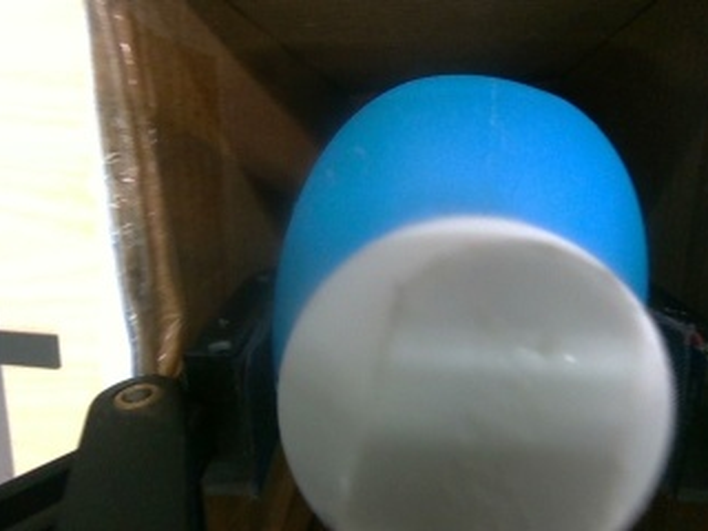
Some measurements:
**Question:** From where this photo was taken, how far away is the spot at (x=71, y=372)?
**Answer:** about 28.4 centimetres

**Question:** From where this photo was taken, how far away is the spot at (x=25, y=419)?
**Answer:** about 29.5 centimetres

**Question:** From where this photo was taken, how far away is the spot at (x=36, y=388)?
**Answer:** about 29.0 centimetres

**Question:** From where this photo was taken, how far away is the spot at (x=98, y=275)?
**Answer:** about 27.0 centimetres

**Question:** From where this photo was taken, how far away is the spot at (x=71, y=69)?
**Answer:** about 25.4 centimetres

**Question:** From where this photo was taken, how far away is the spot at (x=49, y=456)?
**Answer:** about 29.8 centimetres

